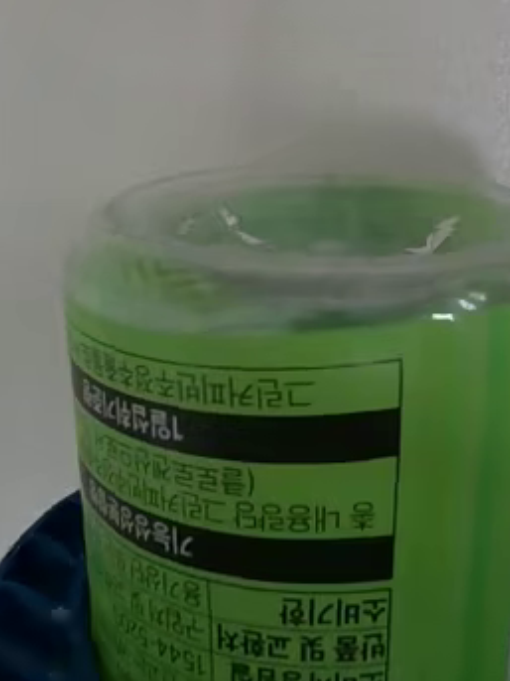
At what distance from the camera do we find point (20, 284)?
143 millimetres

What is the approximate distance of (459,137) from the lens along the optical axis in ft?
0.388

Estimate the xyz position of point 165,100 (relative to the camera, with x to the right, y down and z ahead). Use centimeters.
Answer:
(-1.5, -4.0, 12.9)

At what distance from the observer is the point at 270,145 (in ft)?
0.416

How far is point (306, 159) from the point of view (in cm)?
12.6

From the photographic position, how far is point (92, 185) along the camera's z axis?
136 millimetres

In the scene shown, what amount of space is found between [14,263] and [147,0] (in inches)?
2.03

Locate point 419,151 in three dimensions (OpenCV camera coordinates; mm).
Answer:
(26, -30, 120)

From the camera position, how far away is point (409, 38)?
11.6 centimetres

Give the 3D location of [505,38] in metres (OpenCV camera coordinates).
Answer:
(0.038, -0.046, 0.112)

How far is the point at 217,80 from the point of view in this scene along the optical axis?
0.413 ft

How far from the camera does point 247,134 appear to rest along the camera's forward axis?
0.127 meters

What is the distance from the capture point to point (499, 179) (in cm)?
11.8
